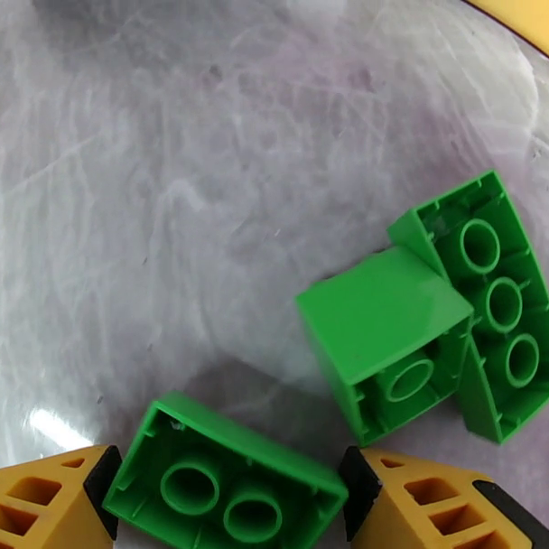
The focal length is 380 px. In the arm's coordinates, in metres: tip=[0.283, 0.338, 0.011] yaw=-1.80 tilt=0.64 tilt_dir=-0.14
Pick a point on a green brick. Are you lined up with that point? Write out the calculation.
Green brick: at (388, 324)
Where the gripper would land if lowered straight down: (237, 466)
Offset right in the image ~ 0.032 m
Offset up in the image ~ 0.035 m
Image right, in the arm's axes = (cos(yaw), sin(yaw)) = (cos(-1.80), sin(-1.80)) = (-0.227, -0.974)
Image up, in the arm's axes = (-sin(yaw), cos(yaw)) = (0.974, -0.227)
Move = offset right * image right + offset up * image up = 0.032 * (-0.227, -0.974) + 0.035 * (0.974, -0.227) = (0.027, -0.039) m
Goal = tip + move = (0.283, 0.338) + (0.027, -0.039) = (0.310, 0.299) m
Distance to move = sqrt(0.027**2 + (-0.039)**2) = 0.047 m
Lined up (within 0.02 m)? 0.047 >= 0.02, so no
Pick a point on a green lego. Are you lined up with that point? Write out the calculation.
Green lego: at (466, 233)
Where the gripper would land if lowered straight down: (237, 466)
Offset right in the image ~ 0.059 m
Offset up in the image ~ 0.056 m
Image right, in the arm's axes = (cos(yaw), sin(yaw)) = (cos(-1.80), sin(-1.80)) = (-0.227, -0.974)
Image up, in the arm's axes = (-sin(yaw), cos(yaw)) = (0.974, -0.227)
Move = offset right * image right + offset up * image up = 0.059 * (-0.227, -0.974) + 0.056 * (0.974, -0.227) = (0.041, -0.070) m
Goal = tip + move = (0.283, 0.338) + (0.041, -0.070) = (0.324, 0.268) m
Distance to move = sqrt(0.041**2 + (-0.070)**2) = 0.081 m
Lined up (within 0.02 m)? 0.081 >= 0.02, so no
